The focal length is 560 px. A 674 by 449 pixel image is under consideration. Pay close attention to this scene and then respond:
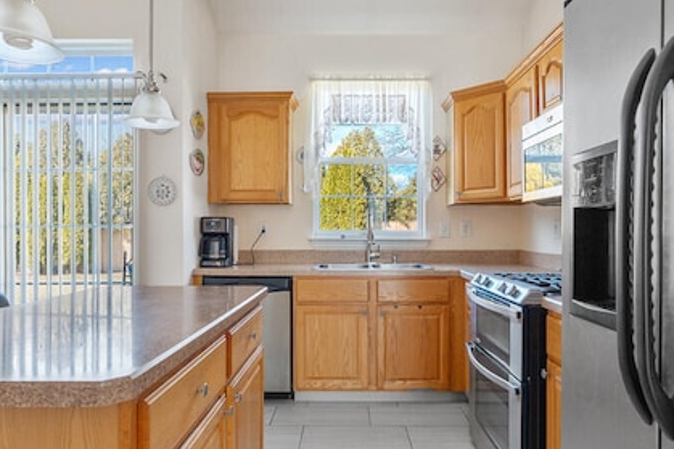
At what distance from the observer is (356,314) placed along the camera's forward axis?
12.2 feet

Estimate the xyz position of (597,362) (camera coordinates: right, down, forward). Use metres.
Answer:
(0.56, 0.30, 1.18)

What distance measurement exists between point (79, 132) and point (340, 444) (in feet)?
8.03

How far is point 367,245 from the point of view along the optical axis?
433 centimetres

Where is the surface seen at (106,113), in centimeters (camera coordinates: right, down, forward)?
(-142, -68, 350)

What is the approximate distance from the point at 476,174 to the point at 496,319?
1.61 meters

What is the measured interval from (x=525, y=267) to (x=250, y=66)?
103 inches

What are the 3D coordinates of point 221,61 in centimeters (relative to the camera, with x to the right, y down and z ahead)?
(-91, -127, 446)

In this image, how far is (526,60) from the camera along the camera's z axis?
3.19m

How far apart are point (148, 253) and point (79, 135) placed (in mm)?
845

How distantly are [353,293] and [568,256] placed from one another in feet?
8.00

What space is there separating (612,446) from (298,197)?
3.51 m

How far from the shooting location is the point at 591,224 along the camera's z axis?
1346 millimetres

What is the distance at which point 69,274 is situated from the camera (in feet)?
11.4

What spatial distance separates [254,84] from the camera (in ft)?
14.7

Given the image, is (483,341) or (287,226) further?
(287,226)

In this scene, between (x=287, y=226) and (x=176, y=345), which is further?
(x=287, y=226)

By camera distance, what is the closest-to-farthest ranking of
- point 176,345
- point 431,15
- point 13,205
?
point 176,345, point 13,205, point 431,15

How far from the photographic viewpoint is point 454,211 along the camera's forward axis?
14.5 feet

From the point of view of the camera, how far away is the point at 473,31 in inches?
173

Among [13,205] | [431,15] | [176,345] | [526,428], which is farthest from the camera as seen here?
[431,15]

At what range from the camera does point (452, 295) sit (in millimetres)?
3721
